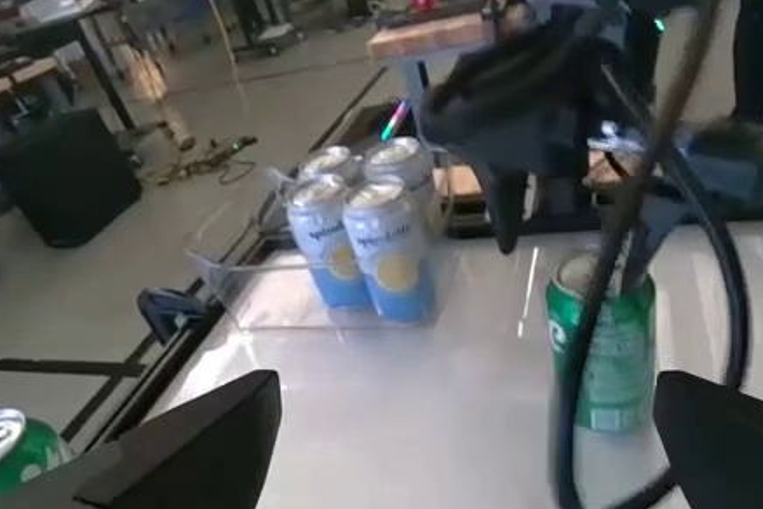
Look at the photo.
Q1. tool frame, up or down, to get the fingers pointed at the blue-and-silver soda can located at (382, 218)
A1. down

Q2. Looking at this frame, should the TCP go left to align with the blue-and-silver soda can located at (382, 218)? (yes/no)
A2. yes

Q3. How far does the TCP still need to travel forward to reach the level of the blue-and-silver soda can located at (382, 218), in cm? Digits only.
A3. 36.9

